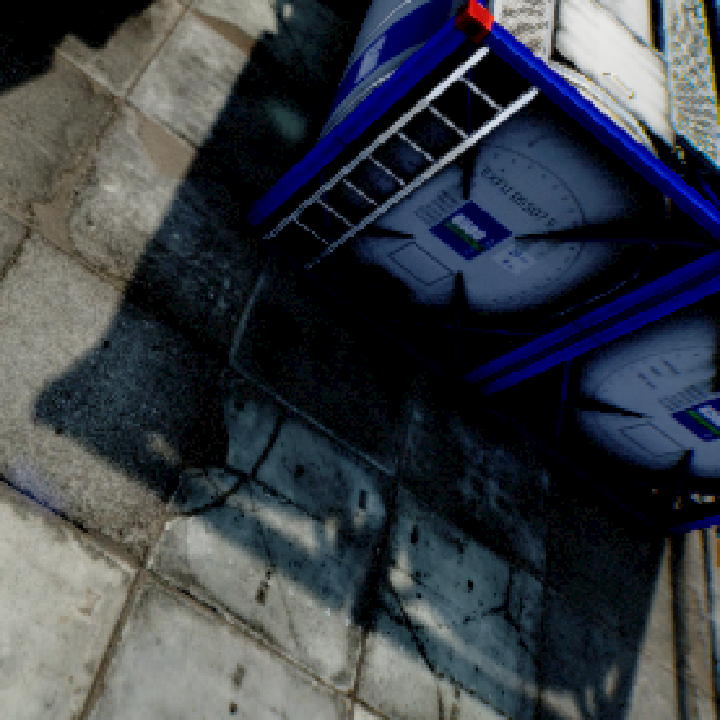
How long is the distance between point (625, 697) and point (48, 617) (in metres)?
5.80

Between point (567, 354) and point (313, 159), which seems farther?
point (567, 354)

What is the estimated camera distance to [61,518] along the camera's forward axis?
5670mm

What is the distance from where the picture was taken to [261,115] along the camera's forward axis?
8.90 meters

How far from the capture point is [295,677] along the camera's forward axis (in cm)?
649

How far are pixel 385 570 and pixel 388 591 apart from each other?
0.17m

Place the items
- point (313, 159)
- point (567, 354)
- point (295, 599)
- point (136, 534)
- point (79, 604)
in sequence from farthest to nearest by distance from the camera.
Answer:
1. point (567, 354)
2. point (313, 159)
3. point (295, 599)
4. point (136, 534)
5. point (79, 604)

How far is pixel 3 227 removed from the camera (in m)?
6.21

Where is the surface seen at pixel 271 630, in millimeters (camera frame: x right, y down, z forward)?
(-724, 2022, 6509)

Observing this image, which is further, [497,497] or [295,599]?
[497,497]

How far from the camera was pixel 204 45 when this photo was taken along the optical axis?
8750mm

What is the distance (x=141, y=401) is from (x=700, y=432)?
17.9ft

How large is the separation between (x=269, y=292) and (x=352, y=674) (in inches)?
131

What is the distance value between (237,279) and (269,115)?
2337 millimetres

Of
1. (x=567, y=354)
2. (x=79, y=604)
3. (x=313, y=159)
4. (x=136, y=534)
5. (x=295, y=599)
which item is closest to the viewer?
(x=79, y=604)

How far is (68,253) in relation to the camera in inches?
257

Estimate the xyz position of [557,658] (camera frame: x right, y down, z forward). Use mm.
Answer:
(1667, 2678, 8484)

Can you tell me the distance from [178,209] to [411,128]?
2237mm

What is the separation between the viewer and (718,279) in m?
7.49

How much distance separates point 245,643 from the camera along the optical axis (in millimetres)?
6314

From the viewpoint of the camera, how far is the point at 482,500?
28.5ft

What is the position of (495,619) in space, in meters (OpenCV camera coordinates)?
(1.09, 2.28, 8.15)

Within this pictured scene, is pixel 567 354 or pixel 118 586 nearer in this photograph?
pixel 118 586
